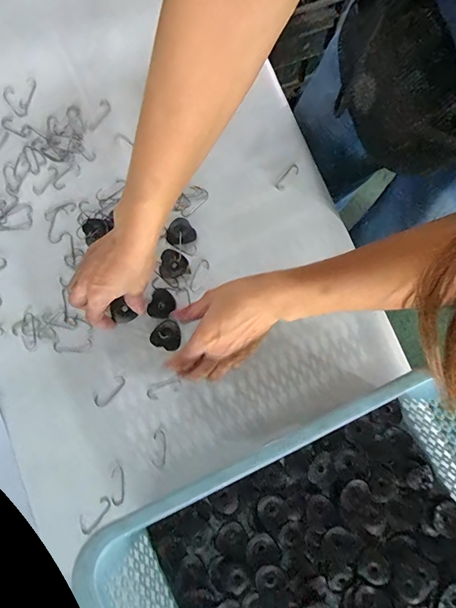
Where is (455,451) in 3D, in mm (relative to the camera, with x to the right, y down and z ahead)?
(231, 150, 390)

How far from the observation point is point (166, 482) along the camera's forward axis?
42.4 centimetres

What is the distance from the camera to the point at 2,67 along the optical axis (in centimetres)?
51.6

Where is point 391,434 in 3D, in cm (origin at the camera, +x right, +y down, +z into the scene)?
(18.7, 14.9, 43.8)

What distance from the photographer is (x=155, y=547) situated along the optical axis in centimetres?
41.2

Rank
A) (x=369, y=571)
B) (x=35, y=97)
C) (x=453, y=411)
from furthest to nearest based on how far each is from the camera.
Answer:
1. (x=35, y=97)
2. (x=369, y=571)
3. (x=453, y=411)

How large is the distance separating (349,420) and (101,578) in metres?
0.248

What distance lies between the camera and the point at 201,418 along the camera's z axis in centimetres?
44.1

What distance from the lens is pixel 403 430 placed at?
0.440 meters

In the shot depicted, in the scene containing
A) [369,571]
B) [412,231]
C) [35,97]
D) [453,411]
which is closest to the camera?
[412,231]

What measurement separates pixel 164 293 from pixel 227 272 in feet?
0.270

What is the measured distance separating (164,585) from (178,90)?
461 mm

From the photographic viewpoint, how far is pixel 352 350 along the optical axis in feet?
1.510

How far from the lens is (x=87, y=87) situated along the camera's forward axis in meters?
0.516

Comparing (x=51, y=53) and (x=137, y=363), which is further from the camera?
(x=51, y=53)

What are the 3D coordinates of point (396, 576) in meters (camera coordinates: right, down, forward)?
(0.178, 0.288, 0.405)

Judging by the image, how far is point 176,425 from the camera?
0.442 m

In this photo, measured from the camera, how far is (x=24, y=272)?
18.55 inches

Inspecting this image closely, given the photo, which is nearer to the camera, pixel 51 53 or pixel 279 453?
pixel 279 453

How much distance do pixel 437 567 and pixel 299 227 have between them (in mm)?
407

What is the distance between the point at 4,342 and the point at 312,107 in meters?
0.508

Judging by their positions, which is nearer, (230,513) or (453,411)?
(453,411)

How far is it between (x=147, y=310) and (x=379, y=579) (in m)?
0.385
